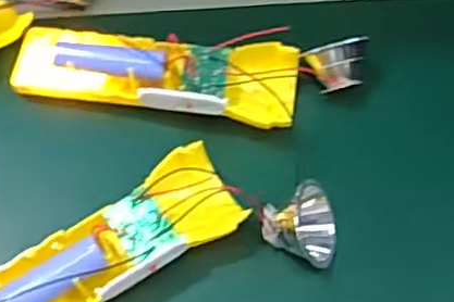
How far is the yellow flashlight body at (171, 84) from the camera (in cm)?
40.9
